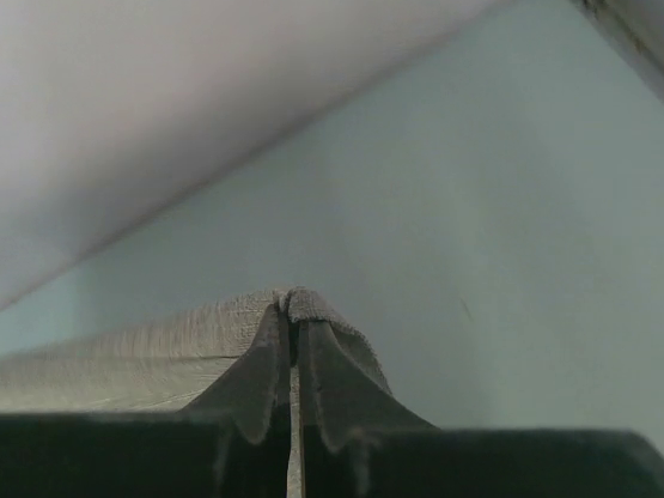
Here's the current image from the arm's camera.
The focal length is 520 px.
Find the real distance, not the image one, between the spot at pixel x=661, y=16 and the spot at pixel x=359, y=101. around 12.7 inches
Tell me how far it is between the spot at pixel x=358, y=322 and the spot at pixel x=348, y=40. around 12.7 inches
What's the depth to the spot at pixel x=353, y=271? around 22.3 inches
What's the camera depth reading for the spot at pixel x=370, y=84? around 25.9 inches
